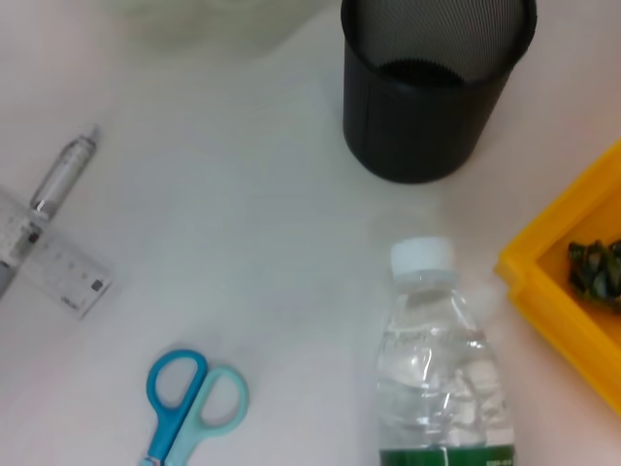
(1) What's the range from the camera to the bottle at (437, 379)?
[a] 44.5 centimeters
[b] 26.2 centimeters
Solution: b
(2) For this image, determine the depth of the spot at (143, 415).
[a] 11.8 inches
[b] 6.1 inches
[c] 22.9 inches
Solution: a
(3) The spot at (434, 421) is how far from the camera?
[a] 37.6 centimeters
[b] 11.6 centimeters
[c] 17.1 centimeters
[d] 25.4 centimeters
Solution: d
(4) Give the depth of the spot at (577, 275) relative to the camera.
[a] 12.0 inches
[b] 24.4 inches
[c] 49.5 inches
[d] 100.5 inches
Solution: a
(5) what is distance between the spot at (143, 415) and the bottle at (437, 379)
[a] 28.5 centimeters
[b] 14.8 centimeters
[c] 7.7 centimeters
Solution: b
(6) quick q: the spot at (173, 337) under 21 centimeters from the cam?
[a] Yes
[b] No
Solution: b
